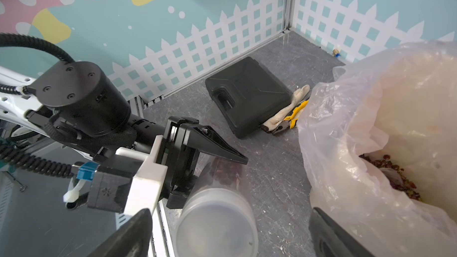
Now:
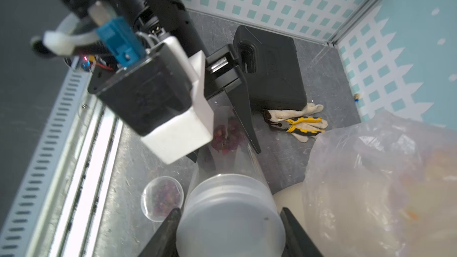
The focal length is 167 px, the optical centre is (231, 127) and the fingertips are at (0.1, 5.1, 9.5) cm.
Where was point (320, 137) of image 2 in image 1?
[299, 124]
